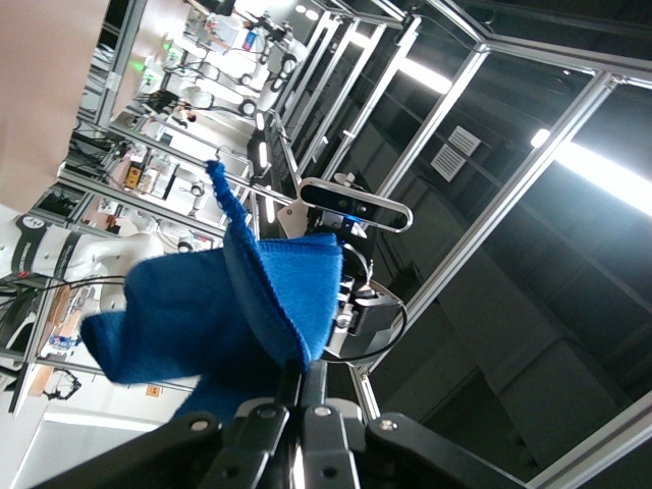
farther object (point column 86, row 49 | the towel at column 214, row 306) - point column 86, row 49
point column 78, row 279 camera distance - 87.0 cm
depth diff point column 55, row 61 - point column 237, row 424 - 84.9 cm
point column 212, row 361 distance from lens - 18.5 cm
point column 569, row 276 distance from viewpoint - 252.8 cm
point column 158, row 19 z distance from camera - 216.4 cm
Euclidean distance point column 78, row 279 to the towel at column 214, row 306 - 84.6 cm
